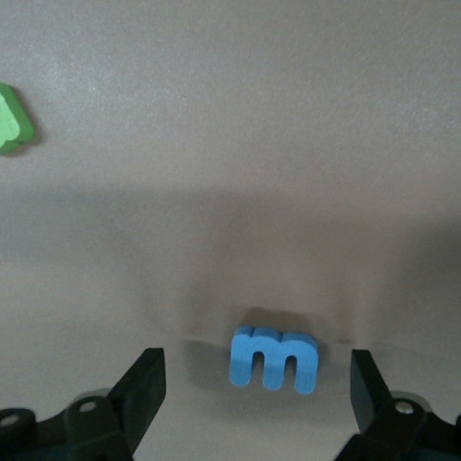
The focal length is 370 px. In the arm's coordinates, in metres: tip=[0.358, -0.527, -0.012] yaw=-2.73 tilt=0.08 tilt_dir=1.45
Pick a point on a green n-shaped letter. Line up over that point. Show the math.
Green n-shaped letter: at (1, 125)
Spot straight below the gripper: (257, 375)
Error right in the image ≈ -0.093 m
Error up in the image ≈ 0.107 m
Image right, in the arm's axes = (cos(yaw), sin(yaw)) = (cos(-2.73), sin(-2.73)) = (-0.916, -0.400)
Image up, in the arm's axes = (-sin(yaw), cos(yaw)) = (0.400, -0.916)
Move = error right · image right + error up · image up = -0.093 · (-0.916, -0.400) + 0.107 · (0.400, -0.916) = (0.128, -0.061) m
Target = tip + move = (0.358, -0.527) + (0.128, -0.061) = (0.486, -0.588) m
Distance to move = √(0.128² + (-0.061)²) = 0.142 m
Already lined up (within 0.02 m)? 0.142 ≥ 0.02, so no
